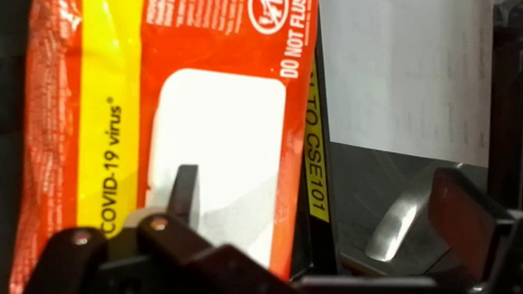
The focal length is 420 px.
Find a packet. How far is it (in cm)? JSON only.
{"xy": [180, 56], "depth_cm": 16.5}
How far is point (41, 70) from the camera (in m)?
0.156
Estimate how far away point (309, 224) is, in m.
0.298
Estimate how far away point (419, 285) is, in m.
0.095
